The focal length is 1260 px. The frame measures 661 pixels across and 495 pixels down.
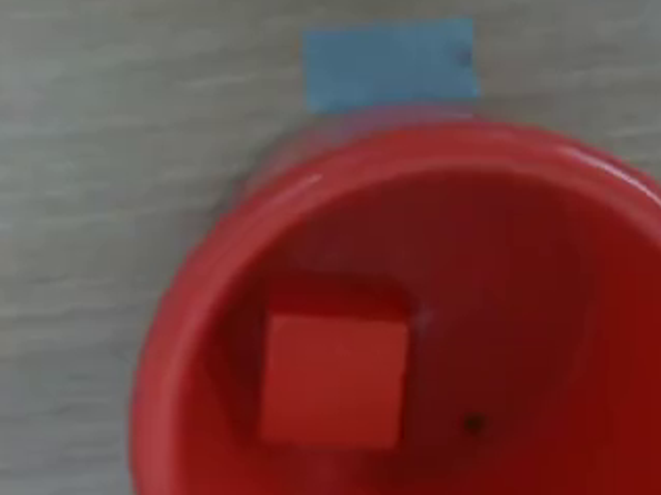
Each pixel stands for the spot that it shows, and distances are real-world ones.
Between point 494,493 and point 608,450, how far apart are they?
2.8cm

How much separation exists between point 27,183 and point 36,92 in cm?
1.8

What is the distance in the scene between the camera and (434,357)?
25.9 centimetres

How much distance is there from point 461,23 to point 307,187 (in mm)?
83

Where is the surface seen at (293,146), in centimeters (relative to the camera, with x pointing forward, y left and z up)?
(23.8, 0.7, 1.9)

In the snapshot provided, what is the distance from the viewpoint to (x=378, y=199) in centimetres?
24.8

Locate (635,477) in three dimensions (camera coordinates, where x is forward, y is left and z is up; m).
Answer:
(0.223, -0.052, -0.040)

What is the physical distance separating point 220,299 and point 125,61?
80mm

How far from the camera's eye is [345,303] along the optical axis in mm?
236

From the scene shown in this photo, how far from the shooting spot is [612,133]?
0.834ft

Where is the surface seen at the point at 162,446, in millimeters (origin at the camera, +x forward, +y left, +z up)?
(188, 25, -29)

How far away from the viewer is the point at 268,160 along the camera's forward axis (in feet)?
0.822

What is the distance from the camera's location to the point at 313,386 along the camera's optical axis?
0.754ft

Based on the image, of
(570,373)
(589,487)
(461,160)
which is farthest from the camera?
(570,373)

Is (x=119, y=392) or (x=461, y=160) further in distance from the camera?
(x=119, y=392)

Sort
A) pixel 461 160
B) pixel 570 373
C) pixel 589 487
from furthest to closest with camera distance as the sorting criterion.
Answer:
pixel 570 373 → pixel 589 487 → pixel 461 160

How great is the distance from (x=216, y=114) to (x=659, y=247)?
0.098m

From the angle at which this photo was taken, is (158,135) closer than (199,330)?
No

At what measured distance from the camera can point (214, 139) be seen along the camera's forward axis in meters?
0.250

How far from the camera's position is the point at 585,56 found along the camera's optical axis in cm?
25.0

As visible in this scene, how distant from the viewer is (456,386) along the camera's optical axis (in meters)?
0.261

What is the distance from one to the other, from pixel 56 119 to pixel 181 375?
3.26 inches
